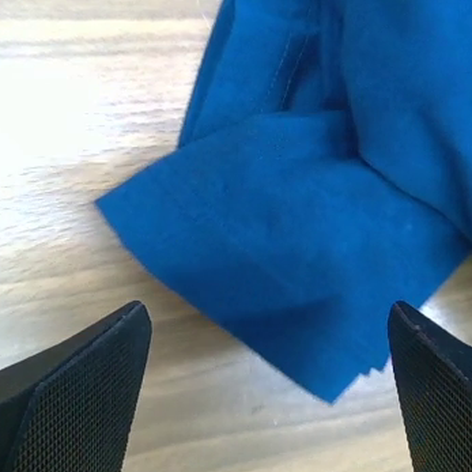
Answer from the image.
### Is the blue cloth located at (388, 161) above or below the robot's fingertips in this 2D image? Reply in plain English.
In the 2D image, the blue cloth located at (388, 161) is above the robot's fingertips.

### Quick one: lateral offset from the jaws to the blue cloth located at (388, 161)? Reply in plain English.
3.8cm right to line up with the blue cloth.

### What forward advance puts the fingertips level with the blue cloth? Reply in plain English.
Approximately 4.8cm.

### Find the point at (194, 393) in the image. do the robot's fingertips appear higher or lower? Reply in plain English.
The robot's fingertips are higher in the image.

